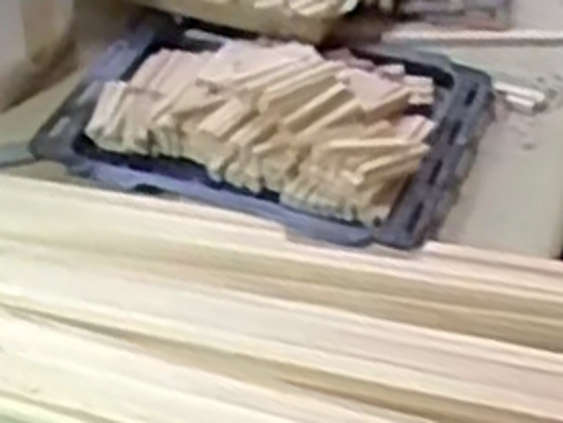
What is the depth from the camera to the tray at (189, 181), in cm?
112.0
